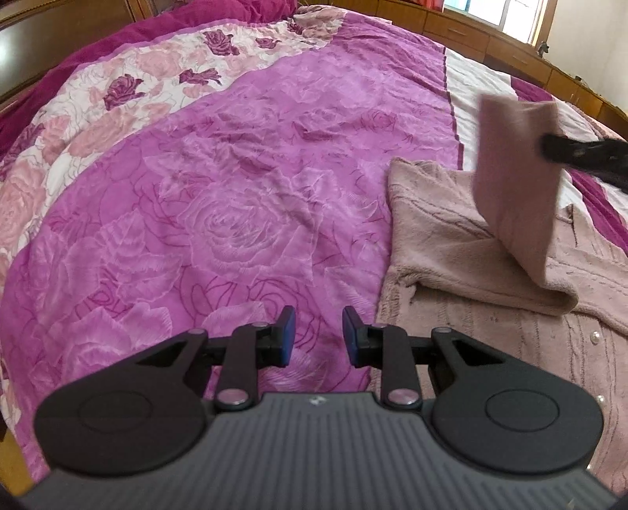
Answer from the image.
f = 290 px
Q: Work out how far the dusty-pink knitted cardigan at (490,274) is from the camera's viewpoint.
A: 21.2 centimeters.
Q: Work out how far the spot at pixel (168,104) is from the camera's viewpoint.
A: 37.1 centimeters.
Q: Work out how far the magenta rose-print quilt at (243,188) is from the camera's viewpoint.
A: 26.5 centimeters.
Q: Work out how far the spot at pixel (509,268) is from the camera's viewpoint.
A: 21.7 centimeters.
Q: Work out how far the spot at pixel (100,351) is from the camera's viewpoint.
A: 13.2 centimeters.
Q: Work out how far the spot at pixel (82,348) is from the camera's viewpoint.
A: 12.7 centimeters.
